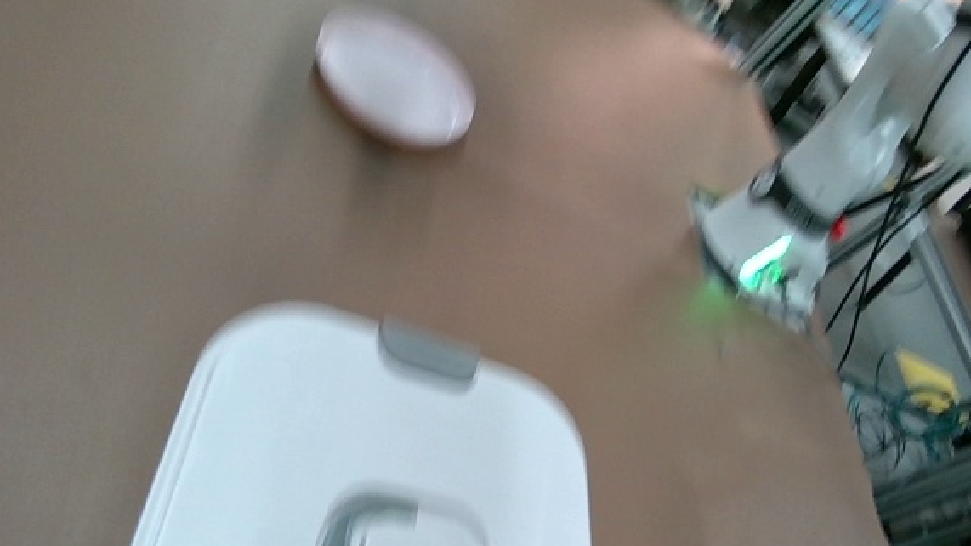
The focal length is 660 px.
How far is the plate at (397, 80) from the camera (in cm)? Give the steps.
Real size: about 18.7 cm
Opposite edges: (318, 38), (470, 121)
Size in the image = sqrt((470 - 318)^2 + (121 - 38)^2) = 173 px
Depth = focal length * real size / size in the image = 660 * 18.7 / 173 = 71.3 cm
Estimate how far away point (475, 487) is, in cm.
38.5
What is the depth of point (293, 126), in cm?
65.2
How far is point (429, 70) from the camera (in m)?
0.815
